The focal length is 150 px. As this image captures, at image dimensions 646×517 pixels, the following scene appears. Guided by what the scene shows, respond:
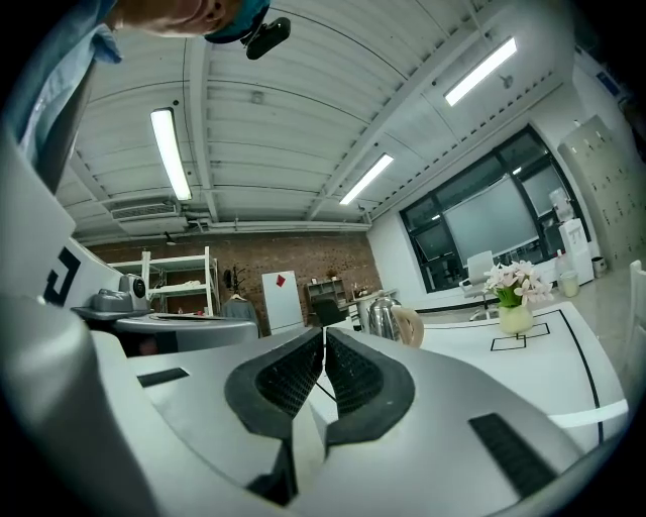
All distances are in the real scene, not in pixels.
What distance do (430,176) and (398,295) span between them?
9.376 ft

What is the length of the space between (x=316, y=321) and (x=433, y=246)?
3.03 m

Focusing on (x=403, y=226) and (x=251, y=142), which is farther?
(x=403, y=226)

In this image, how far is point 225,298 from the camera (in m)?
2.30

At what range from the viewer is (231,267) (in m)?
2.53

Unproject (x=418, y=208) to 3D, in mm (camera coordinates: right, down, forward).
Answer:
(2267, -1094, 3319)

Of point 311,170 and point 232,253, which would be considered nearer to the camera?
point 311,170

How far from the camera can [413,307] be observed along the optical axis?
10.676 ft

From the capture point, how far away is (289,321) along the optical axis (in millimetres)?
2118

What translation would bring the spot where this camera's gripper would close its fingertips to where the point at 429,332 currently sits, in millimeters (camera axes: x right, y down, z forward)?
(426, 268, 398)

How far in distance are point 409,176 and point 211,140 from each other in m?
3.44

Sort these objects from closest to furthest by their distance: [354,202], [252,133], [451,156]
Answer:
[252,133], [451,156], [354,202]

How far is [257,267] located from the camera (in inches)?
108.76

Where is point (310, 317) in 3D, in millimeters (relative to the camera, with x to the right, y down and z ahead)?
(-296, 1251, 2819)

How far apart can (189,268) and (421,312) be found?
4768 millimetres

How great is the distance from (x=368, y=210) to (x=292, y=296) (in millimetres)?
3059

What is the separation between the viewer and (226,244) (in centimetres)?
262.5

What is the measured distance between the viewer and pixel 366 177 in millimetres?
2093

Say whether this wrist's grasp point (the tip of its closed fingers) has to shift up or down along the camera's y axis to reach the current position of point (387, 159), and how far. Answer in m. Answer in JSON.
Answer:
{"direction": "up", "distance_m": 1.323}

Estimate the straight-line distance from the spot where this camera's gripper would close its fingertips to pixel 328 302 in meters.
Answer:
1.96

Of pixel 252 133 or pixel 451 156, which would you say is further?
pixel 451 156

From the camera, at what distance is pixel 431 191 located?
294.3cm

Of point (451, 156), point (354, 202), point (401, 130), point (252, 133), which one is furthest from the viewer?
point (354, 202)

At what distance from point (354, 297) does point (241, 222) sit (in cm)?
282.4

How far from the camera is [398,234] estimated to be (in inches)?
139.79

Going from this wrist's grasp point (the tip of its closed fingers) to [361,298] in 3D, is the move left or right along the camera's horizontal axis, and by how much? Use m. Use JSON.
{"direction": "right", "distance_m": 0.764}

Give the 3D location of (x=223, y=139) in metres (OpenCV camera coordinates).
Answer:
(-1.181, -1.314, 1.326)
